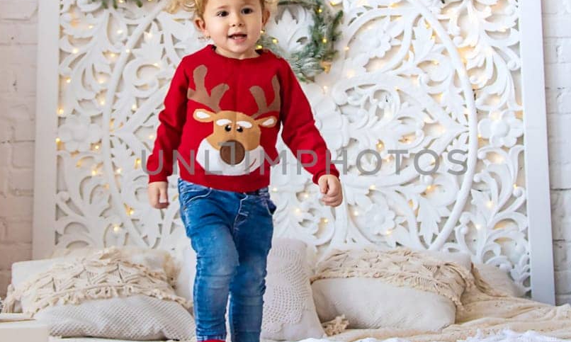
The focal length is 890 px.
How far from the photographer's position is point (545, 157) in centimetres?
303

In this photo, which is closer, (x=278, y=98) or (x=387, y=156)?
(x=278, y=98)

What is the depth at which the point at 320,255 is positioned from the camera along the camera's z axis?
294 cm

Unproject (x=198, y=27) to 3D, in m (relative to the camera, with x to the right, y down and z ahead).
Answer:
(-0.21, -0.34, 2.09)

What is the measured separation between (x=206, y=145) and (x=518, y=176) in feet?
4.78

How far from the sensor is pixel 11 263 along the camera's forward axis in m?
3.09

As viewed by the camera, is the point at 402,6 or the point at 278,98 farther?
the point at 402,6

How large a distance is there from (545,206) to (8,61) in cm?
194

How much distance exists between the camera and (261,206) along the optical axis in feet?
6.61

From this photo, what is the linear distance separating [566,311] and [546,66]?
0.96 meters

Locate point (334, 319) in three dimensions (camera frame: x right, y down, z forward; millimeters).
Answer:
(135, 412, 2461)

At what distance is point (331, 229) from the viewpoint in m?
3.05

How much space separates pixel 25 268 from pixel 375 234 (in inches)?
45.1

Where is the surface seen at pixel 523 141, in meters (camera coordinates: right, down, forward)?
(0.83, -0.10, 3.06)

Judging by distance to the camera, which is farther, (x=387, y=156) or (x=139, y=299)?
(x=387, y=156)

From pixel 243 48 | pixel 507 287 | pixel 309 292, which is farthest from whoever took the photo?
pixel 507 287

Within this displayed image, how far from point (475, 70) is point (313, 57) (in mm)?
571

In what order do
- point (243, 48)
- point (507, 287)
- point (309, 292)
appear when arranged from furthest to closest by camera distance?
point (507, 287), point (309, 292), point (243, 48)

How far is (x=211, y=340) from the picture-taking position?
184 centimetres

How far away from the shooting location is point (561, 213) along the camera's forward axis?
3.06 m

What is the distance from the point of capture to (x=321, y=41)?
10.0 ft

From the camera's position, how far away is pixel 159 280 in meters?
2.47

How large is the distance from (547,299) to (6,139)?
194 cm
